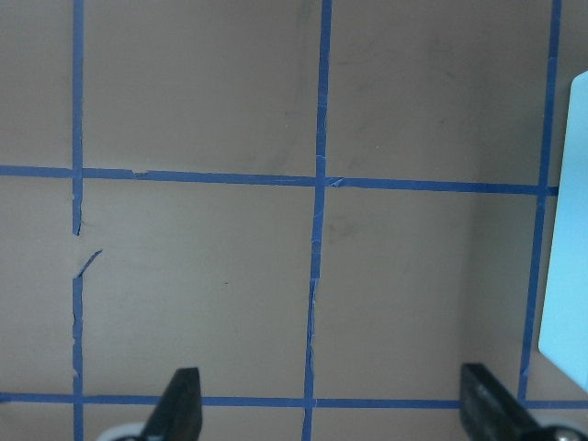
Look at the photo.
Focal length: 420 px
Depth to the surface at (88, 72), please. Answer: 41.9 centimetres
Depth to the surface at (320, 203), please. Answer: 44.3 centimetres
Depth to the surface at (269, 16), please. Answer: 42.2 centimetres
Depth to the surface at (348, 367), please. Answer: 46.2 centimetres
Depth to the surface at (209, 191), please. Answer: 43.6 centimetres
